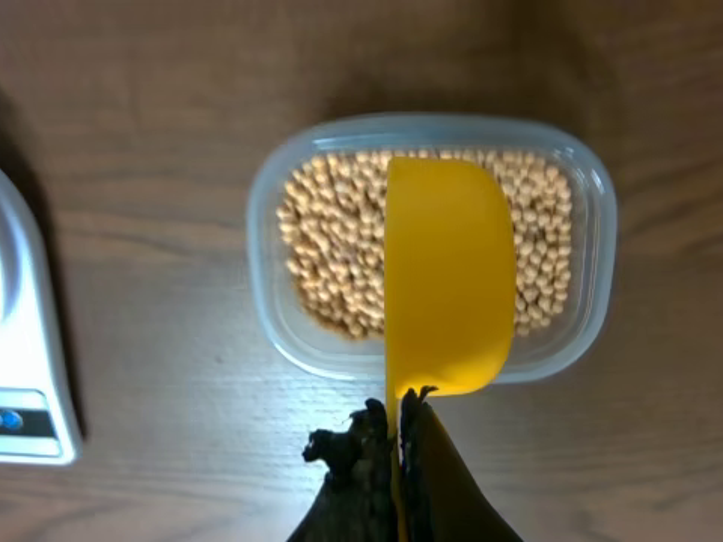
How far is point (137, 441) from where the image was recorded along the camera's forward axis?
1.116ft

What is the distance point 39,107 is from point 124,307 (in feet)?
0.411

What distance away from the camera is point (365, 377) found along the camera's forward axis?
239 millimetres

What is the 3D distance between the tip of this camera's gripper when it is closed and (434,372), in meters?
0.018

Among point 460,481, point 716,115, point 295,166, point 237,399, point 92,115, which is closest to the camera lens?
point 460,481

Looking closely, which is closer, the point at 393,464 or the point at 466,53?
the point at 393,464

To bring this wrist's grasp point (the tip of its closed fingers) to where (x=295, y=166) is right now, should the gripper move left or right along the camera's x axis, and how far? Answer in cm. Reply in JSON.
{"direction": "left", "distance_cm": 3.2}

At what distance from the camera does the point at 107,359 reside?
324mm

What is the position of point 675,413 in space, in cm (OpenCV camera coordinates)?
(20.0, 9.1, 30.1)

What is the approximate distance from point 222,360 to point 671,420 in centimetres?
29.0

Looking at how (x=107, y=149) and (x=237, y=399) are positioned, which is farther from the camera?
(x=237, y=399)

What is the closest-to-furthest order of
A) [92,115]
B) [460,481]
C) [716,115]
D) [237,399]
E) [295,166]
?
1. [460,481]
2. [295,166]
3. [716,115]
4. [92,115]
5. [237,399]

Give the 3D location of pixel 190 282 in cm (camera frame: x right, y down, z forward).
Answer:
(-10.5, 0.7, 30.5)

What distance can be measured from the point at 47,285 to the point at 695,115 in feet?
1.265

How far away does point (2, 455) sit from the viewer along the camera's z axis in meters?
0.334

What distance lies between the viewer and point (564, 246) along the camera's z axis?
223 mm

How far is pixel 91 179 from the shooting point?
0.959 ft

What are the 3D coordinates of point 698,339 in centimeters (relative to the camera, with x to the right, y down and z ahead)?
(20.5, 4.2, 28.7)

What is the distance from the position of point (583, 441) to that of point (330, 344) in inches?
7.47

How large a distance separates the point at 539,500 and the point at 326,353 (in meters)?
0.201

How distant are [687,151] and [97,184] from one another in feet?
1.108

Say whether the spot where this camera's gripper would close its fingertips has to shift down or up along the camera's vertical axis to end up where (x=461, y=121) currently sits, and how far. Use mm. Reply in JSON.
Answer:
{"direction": "up", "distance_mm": 97}

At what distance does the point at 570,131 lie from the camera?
0.263 metres

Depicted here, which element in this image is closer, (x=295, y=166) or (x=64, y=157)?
(x=295, y=166)

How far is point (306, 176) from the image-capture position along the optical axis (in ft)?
0.737

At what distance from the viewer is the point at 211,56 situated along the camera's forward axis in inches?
10.57

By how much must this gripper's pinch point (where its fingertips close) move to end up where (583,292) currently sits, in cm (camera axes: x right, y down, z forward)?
(9.8, -2.4, 12.4)
